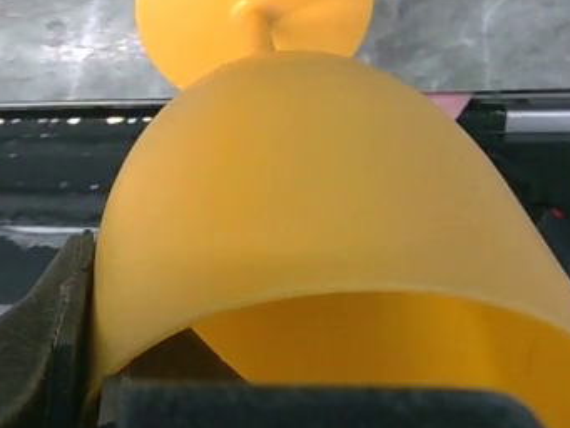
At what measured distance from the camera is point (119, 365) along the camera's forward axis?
8.2 cm

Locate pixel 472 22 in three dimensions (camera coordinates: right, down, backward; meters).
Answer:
(0.075, -0.079, -0.316)

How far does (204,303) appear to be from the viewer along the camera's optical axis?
3.36 inches

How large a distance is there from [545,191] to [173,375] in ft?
0.95

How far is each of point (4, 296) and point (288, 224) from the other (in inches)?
13.51

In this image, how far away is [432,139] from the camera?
113 mm

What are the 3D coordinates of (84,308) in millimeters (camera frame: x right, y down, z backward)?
(-28, 13, -101)

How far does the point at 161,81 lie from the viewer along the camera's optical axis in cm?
32.9

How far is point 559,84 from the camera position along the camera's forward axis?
0.33 meters

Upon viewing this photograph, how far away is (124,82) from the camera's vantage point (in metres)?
0.33

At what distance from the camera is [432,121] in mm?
118

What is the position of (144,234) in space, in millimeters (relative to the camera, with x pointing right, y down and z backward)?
(-20, 3, -100)

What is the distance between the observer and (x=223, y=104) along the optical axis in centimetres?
11.9

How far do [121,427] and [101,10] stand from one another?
1.003ft

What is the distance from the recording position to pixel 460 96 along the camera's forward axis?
0.33 meters
